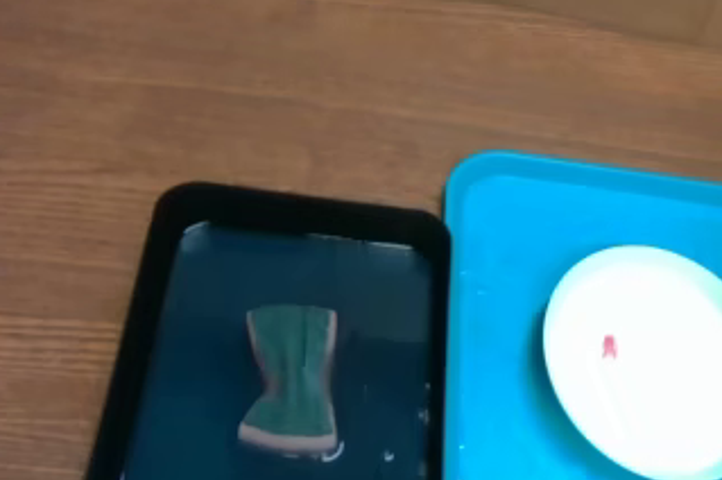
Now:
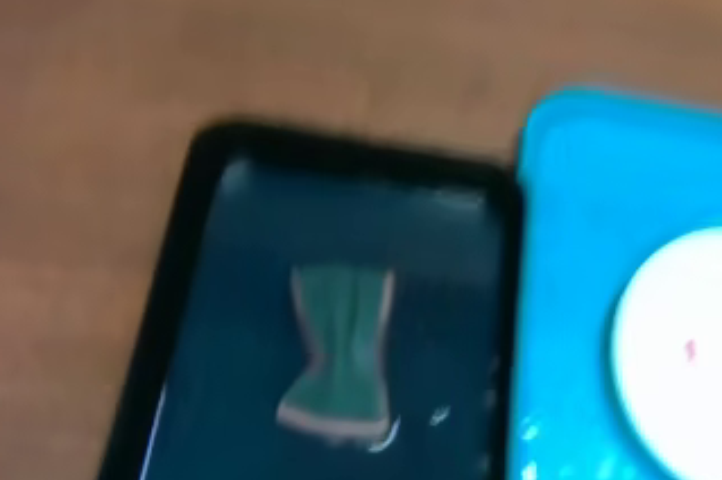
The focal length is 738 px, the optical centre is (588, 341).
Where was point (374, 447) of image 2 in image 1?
[326, 458]
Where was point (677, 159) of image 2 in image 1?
[582, 205]
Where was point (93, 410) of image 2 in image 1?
[72, 440]
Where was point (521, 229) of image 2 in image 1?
[447, 268]
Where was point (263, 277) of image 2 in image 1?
[221, 319]
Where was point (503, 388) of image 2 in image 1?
[437, 402]
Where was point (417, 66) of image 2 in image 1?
[351, 137]
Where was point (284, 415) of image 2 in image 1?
[244, 435]
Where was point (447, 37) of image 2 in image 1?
[376, 111]
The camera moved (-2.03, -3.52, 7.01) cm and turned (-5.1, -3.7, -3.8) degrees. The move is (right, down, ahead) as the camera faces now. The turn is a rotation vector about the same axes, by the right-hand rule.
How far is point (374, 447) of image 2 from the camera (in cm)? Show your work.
Same point in image 1: (326, 458)
Lens distortion: small
Corrected for the turn = (326, 458) rotated by (5.1, 3.7, 3.8) degrees = (376, 374)
Disparity in y = 374 - 447 = -73 px
Pixels from centre = 374 - 341 = 33 px
Depth = (focal length * move down - pixels from centre * move ahead) / disparity = (738 * (-3.52) - 33 * 7.01) / (-73) = (-2597.76 - 231.33) / (-73) = -2829.09 / (-73) = 38.8 cm
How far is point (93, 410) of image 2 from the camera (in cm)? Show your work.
Same point in image 1: (72, 440)
Lens distortion: too large to triangulate
Depth by eye: about 36.7 cm
